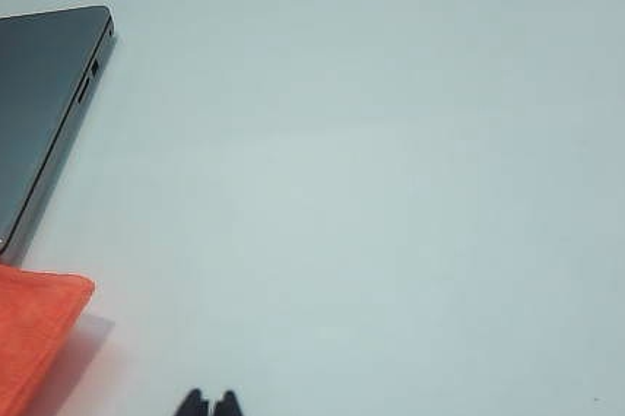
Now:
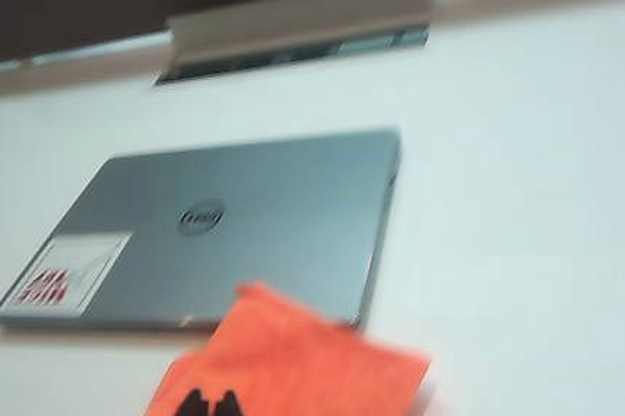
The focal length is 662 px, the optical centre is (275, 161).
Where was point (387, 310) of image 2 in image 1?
[61, 228]
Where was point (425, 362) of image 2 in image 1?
[86, 288]
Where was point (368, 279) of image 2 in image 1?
[34, 187]
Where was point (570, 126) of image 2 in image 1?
[316, 1]
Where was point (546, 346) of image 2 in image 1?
[274, 249]
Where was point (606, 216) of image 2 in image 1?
[354, 90]
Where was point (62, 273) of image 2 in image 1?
out of view
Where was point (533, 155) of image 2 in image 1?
[273, 33]
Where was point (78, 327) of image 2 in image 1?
out of view
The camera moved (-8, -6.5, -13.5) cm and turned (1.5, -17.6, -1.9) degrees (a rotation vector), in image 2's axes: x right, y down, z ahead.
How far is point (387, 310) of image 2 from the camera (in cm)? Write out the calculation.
In image 1: (61, 228)
Lens distortion: small
With the camera's turn undone = (61, 228) rotated by (-1.5, 17.6, 1.9) degrees = (269, 238)
Parallax in x = 269 - 387 = -118 px
Pixels from centre = 269 - 275 = -6 px
Depth = (focal length * move right - pixels from centre * move ahead) / parallax = (662 * (-8) - (-6) * (-13.5)) / (-118) = (-5296 - 81) / (-118) = -5377 / (-118) = 45.6 cm
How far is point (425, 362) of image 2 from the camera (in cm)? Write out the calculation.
In image 1: (86, 288)
Lens distortion: small
With the camera's turn undone = (86, 288) rotated by (-1.5, 17.6, 1.9) degrees = (290, 298)
Parallax in x = 290 - 425 = -135 px
Pixels from centre = 290 - 275 = 15 px
Depth = (focal length * move right - pixels from centre * move ahead) / parallax = (662 * (-8) - 15 * (-13.5)) / (-135) = (-5296 - (-202.5)) / (-135) = -5093.5 / (-135) = 37.7 cm
